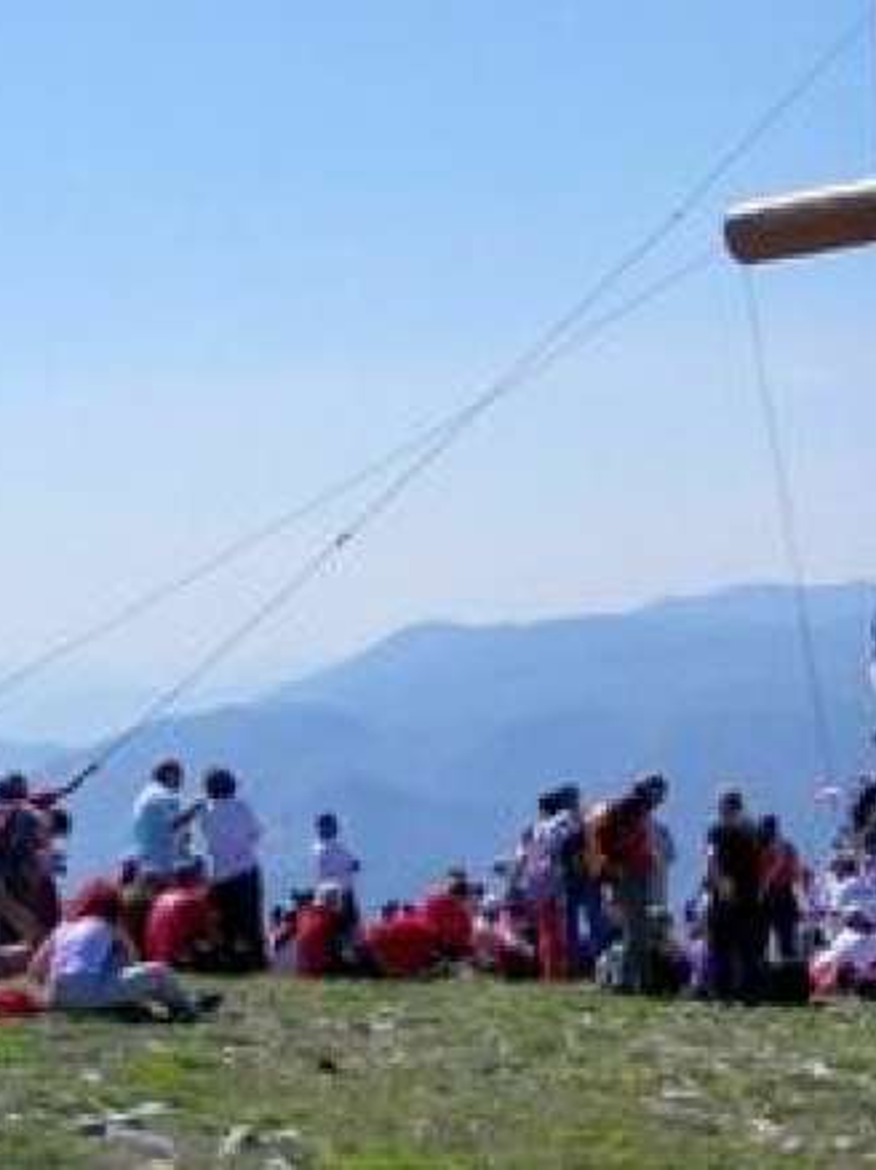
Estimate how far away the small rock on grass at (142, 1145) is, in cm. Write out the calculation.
Endpoints: (106, 1140), (173, 1146)
True size ≈ 36.4 cm
Size in pixels = sqrt((173 - 106)^2 + (1146 - 1140)^2) = 67 px
Focal length ≈ 3190 px
Distance from the camera = focal length * true size / size in pixels = 3190 * 36.4 / 67 = 1733.1 cm
